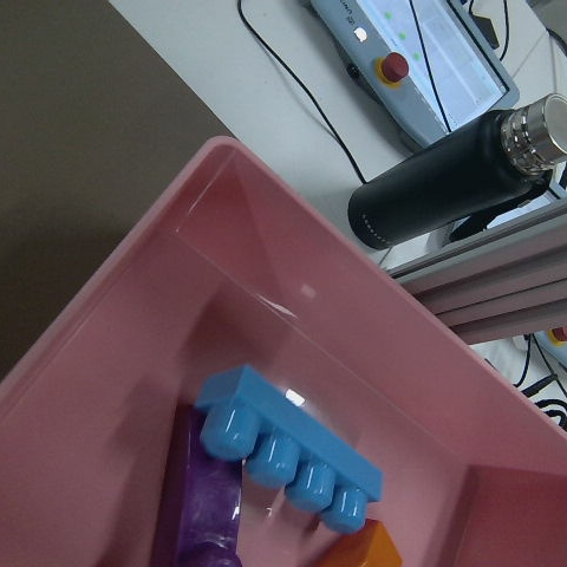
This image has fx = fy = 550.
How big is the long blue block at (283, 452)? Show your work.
True size ~ 12.3 cm
Opposite edges: (202, 387), (364, 517)
Apparent size = sqrt((364 - 202)**2 + (517 - 387)**2) = 208 px
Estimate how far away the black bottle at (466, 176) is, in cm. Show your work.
True size ~ 6.6 cm
Opposite edges: (452, 133), (478, 210)
Apparent size = sqrt((478 - 452)**2 + (210 - 133)**2) = 81 px
Depth = focal length * true size / apparent size = 550 * 6.6 / 81 = 44.8 cm
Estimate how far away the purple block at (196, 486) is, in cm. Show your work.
True size ~ 4.1 cm
Opposite edges: (164, 486), (240, 486)
Apparent size = 240 - 164 = 76 px
Depth = focal length * true size / apparent size = 550 * 4.1 / 76 = 29.7 cm
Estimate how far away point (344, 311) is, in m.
0.33
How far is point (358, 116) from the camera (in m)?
0.60
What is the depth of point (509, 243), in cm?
28.5
